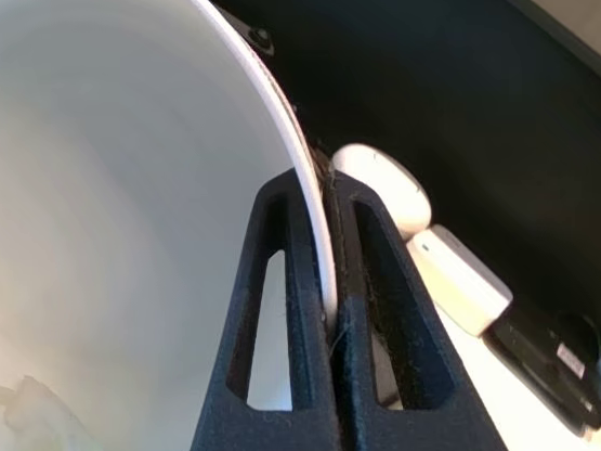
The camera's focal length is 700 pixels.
farther of the spot at (54,421) and the spot at (530,69) - the spot at (530,69)
the spot at (184,416) vs the spot at (459,69) closest - the spot at (184,416)
Euclidean distance the spot at (184,416) to the spot at (530,69) - 0.546 metres
3D dist the spot at (30,139) to the spot at (54,421) - 0.066 metres
the spot at (459,69) distance from the spot at (506,114) - 0.059 metres
the spot at (95,114) distance from lens - 0.153 metres
the spot at (506,114) distance to camera - 0.636 metres
